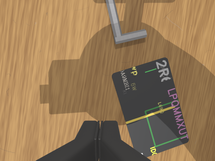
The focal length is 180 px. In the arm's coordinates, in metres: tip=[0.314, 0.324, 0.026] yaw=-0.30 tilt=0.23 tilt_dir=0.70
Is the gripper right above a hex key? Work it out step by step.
Hex key: at (117, 27)
Going straight down, the gripper lands at: (98, 115)
Gap right in the image ≈ 0.017 m
Gap up in the image ≈ 0.076 m
Image right, in the arm's axes = (cos(yaw), sin(yaw)) = (cos(-0.30), sin(-0.30)) = (0.955, -0.296)
Image up, in the arm's axes = (-sin(yaw), cos(yaw)) = (0.296, 0.955)
Move = gap right * image right + gap up * image up = 0.017 * (0.955, -0.296) + 0.076 * (0.296, 0.955) = (0.039, 0.068) m
New position = tip + move = (0.314, 0.324) + (0.039, 0.068) = (0.353, 0.392) m
Length of the move = sqrt(0.039^2 + 0.068^2) = 0.078 m
Lined up (within 0.02 m)? 0.078 >= 0.02, so no
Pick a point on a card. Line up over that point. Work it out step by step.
Card: at (151, 107)
Going straight down, the gripper lands at: (98, 115)
Gap right in the image ≈ 0.049 m
Gap up in the image ≈ 0.006 m
Image right, in the arm's axes = (cos(yaw), sin(yaw)) = (cos(-0.30), sin(-0.30)) = (0.955, -0.296)
Image up, in the arm's axes = (-sin(yaw), cos(yaw)) = (0.296, 0.955)
Move = gap right * image right + gap up * image up = 0.049 * (0.955, -0.296) + 0.006 * (0.296, 0.955) = (0.049, -0.009) m
New position = tip + move = (0.314, 0.324) + (0.049, -0.009) = (0.363, 0.315) m
Length of the move = sqrt(0.049^2 + (-0.009)^2) = 0.050 m
Lined up before moving (within 0.02 m)? 0.050 >= 0.02, so no
